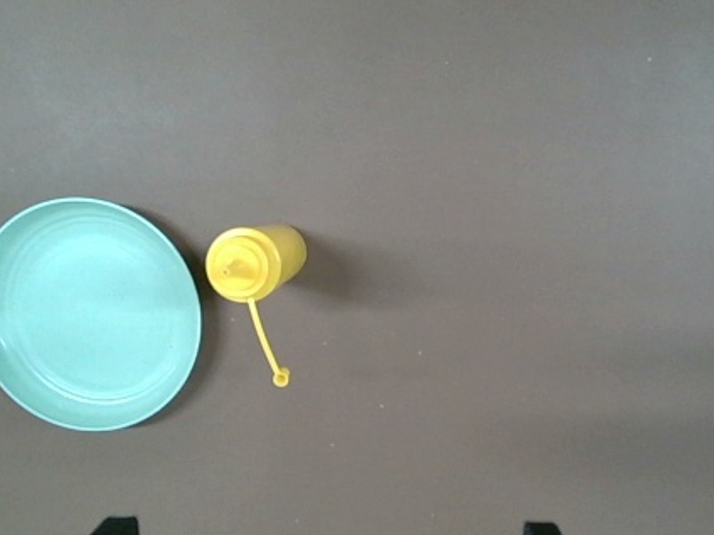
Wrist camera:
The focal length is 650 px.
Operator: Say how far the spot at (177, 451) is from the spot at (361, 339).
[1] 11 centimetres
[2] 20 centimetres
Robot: [2]
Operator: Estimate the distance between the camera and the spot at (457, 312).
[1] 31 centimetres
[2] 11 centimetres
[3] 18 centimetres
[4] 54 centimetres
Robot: [4]
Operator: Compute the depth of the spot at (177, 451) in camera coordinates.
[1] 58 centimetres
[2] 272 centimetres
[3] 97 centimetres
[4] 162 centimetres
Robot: [1]
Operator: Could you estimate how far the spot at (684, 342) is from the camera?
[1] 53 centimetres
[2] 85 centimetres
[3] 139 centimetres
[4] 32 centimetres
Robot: [1]
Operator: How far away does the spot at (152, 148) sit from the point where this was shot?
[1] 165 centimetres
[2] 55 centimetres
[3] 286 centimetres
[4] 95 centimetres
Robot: [2]
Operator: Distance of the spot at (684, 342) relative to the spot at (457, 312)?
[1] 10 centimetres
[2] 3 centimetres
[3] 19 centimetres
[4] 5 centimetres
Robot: [3]
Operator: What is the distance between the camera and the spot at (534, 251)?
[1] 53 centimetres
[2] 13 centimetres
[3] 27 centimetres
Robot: [1]
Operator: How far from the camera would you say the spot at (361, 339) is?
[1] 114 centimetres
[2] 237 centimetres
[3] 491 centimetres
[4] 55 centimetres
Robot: [4]
